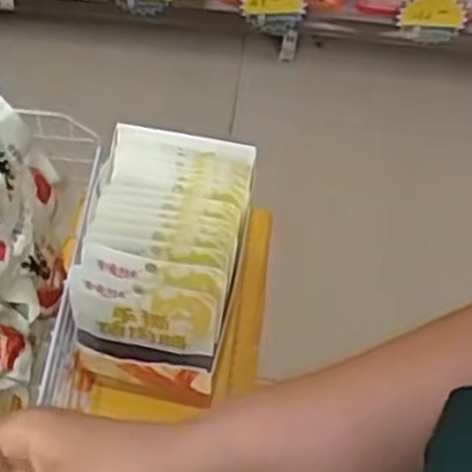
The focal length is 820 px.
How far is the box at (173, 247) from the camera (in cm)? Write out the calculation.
Endpoints: (184, 133), (129, 387)
Actual size: about 17.2 cm
Size in the image = sqrt((184 - 129)^2 + (387 - 133)^2) = 260 px
Depth = focal length * actual size / size in the image = 820 * 17.2 / 260 = 54.2 cm
